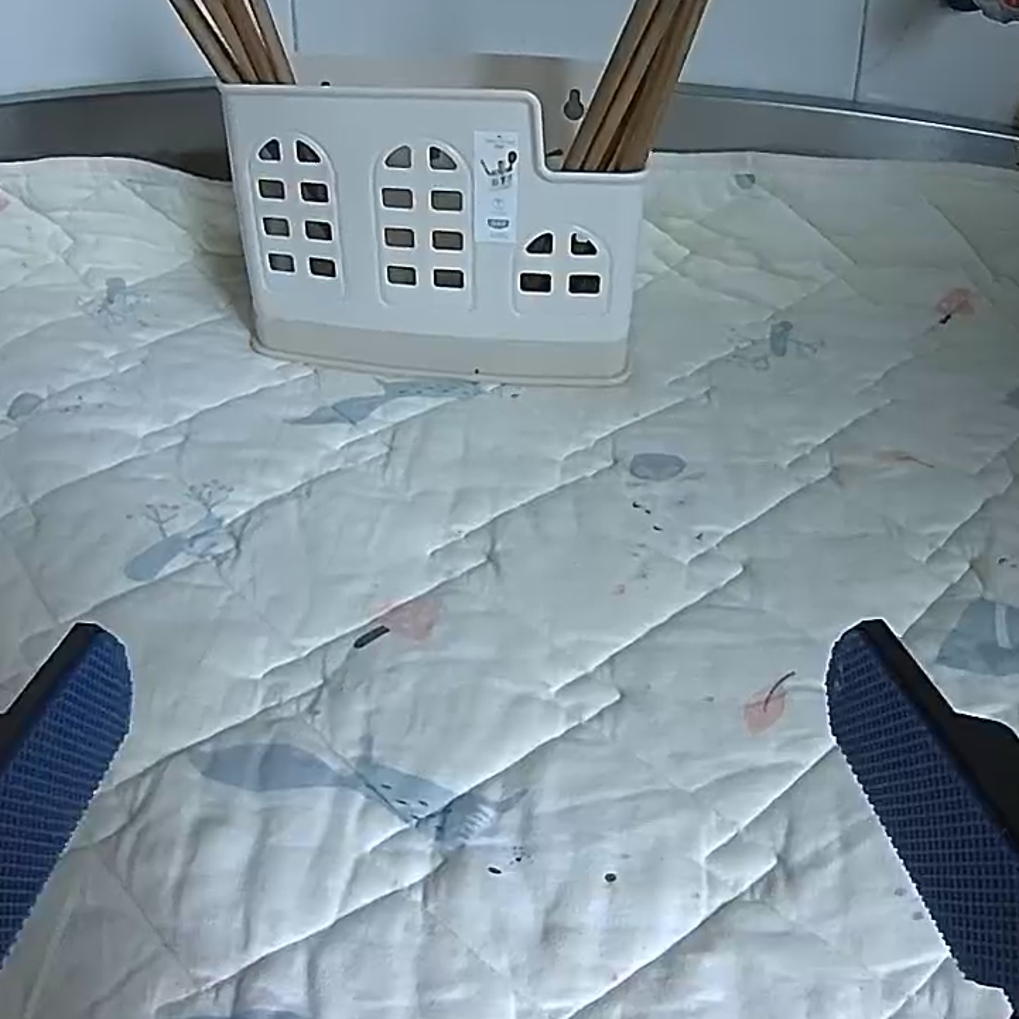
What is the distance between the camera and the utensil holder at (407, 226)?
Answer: 38.3 centimetres
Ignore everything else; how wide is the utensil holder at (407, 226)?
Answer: 18.8 centimetres
